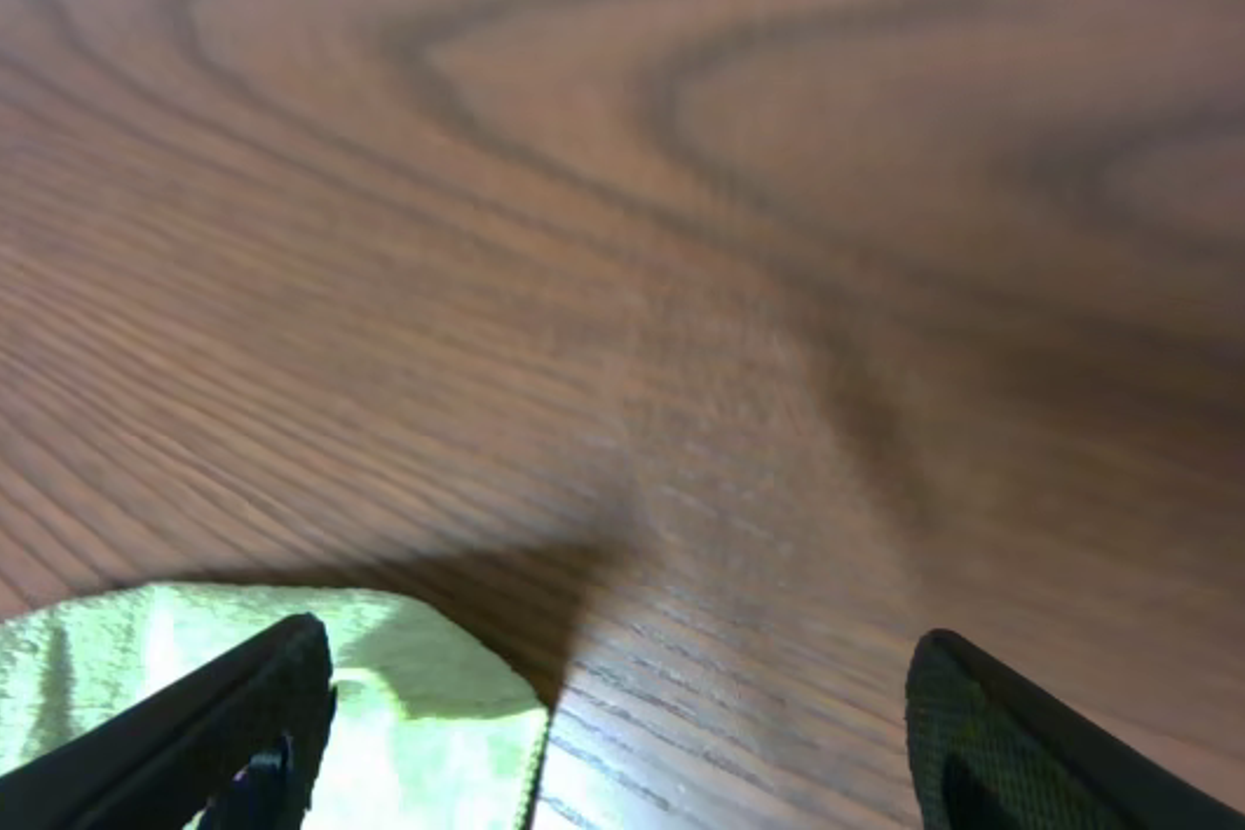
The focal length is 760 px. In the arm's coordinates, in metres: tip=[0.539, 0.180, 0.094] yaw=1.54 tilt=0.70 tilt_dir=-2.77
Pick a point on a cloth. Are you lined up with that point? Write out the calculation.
Cloth: pixel (448, 704)
Where the gripper would land if it went straight down: (740, 625)
Error right in the image ≈ -0.060 m
Error up in the image ≈ -0.017 m
Image right, in the arm's axes = (cos(yaw), sin(yaw)) = (cos(1.54), sin(1.54)) = (0.031, 1.000)
Image up, in the arm's axes = (-sin(yaw), cos(yaw)) = (-1.000, 0.031)
Move = error right · image right + error up · image up = -0.060 · (0.031, 1.000) + (-0.017) · (-1.000, 0.031) = (0.015, -0.061) m
Goal = tip + move = (0.539, 0.180) + (0.015, -0.061) = (0.554, 0.119) m
Length of the move = √(0.015² + (-0.061)²) = 0.063 m
Lined up (within 0.02 m)? 0.063 ≥ 0.02, so no
